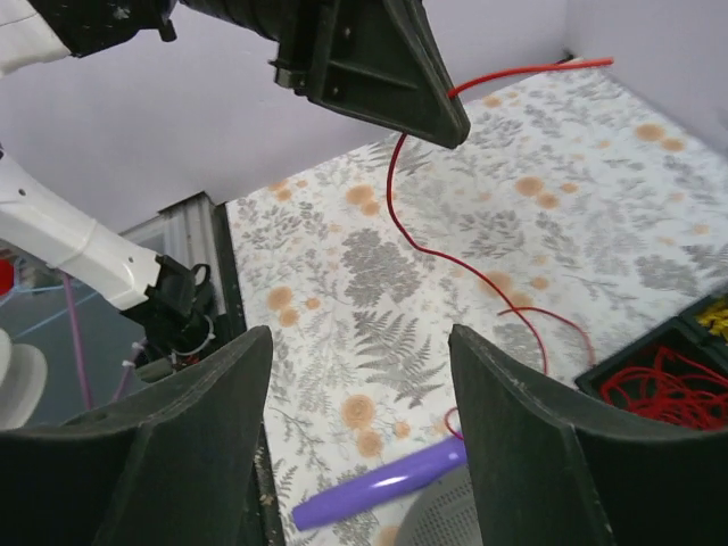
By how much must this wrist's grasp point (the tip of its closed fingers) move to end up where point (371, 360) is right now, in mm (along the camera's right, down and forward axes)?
(10, 83, 411)

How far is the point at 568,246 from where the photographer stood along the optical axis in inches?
23.11

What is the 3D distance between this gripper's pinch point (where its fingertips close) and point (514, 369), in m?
0.059

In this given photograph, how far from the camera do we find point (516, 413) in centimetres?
8.5

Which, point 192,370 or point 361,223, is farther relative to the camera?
point 361,223

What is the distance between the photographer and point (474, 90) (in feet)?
2.736

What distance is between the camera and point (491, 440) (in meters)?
0.102

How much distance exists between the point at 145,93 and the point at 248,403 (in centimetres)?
71.2

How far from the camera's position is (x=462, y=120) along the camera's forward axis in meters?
0.235

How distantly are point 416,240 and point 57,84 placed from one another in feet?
1.844

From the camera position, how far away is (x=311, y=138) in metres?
0.827

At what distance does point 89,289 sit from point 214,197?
0.271 m

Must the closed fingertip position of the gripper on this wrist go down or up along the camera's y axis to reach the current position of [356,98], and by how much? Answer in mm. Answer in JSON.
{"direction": "up", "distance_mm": 120}

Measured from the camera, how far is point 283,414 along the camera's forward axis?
54.5 centimetres

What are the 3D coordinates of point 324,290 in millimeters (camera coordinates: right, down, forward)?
(-57, 18, 642)

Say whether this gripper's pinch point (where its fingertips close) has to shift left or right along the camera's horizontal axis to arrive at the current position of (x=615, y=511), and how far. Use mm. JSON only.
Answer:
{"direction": "right", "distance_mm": 34}

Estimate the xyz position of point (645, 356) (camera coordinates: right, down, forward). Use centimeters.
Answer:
(27.4, 7.6, 43.1)

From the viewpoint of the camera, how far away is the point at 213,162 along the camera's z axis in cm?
79.9

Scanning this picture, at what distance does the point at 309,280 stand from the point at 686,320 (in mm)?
456

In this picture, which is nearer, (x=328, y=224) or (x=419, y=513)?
(x=419, y=513)

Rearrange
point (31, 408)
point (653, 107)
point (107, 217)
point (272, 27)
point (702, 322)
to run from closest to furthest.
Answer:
point (272, 27) < point (702, 322) < point (31, 408) < point (653, 107) < point (107, 217)

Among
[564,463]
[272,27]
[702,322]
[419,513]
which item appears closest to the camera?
[564,463]

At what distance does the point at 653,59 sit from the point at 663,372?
49.8cm

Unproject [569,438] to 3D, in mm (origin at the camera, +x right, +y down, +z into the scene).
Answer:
(29, 23, 63)

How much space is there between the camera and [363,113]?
0.248 metres

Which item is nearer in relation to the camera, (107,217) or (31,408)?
(31,408)

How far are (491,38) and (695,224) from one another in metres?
0.473
